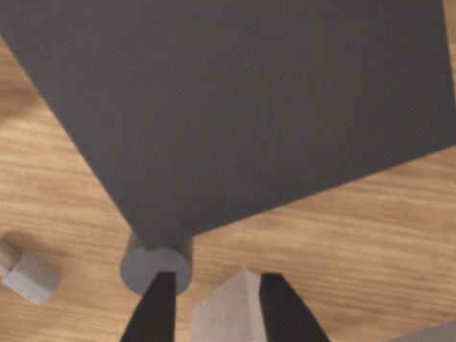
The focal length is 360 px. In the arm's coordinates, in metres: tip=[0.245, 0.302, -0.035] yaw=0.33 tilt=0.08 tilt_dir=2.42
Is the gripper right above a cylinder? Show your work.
Cylinder: at (148, 264)
Where the gripper would land: (215, 212)
Error right in the image ≈ -0.025 m
Error up in the image ≈ 0.000 m
Image right, in the arm's axes = (cos(yaw), sin(yaw)) = (cos(0.33), sin(0.33)) = (0.946, 0.324)
Image up, in the arm's axes = (-sin(yaw), cos(yaw)) = (-0.324, 0.946)
Move = error right × image right + error up × image up = -0.025 × (0.946, 0.324) + 0.000 × (-0.324, 0.946) = (-0.024, -0.008) m
Goal = tip + move = (0.245, 0.302) + (-0.024, -0.008) = (0.221, 0.294) m
Distance to move = √((-0.024)² + (-0.008)²) = 0.025 m
Lined up (within 0.02 m)? 0.025 ≥ 0.02, so no
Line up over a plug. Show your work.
Plug: at (20, 271)
Where the gripper would land: (215, 212)
Error right in the image ≈ -0.089 m
Error up in the image ≈ -0.028 m
Image right, in the arm's axes = (cos(yaw), sin(yaw)) = (cos(0.33), sin(0.33)) = (0.946, 0.324)
Image up, in the arm's axes = (-sin(yaw), cos(yaw)) = (-0.324, 0.946)
Move = error right × image right + error up × image up = -0.089 × (0.946, 0.324) + (-0.028) × (-0.324, 0.946) = (-0.075, -0.055) m
Goal = tip + move = (0.245, 0.302) + (-0.075, -0.055) = (0.170, 0.247) m
Distance to move = √((-0.075)² + (-0.055)²) = 0.093 m
Lined up to begin with (within 0.02 m)? 0.093 ≥ 0.02, so no
